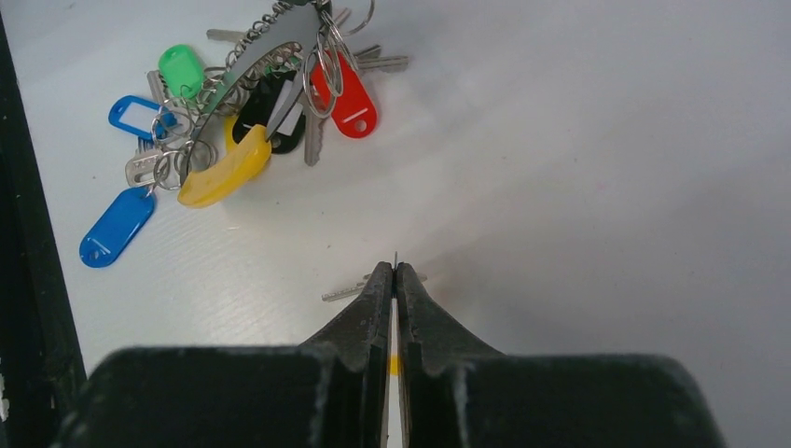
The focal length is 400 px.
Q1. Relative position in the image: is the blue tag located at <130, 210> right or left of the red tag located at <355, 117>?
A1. left

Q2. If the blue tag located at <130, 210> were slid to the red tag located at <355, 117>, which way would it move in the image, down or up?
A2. up

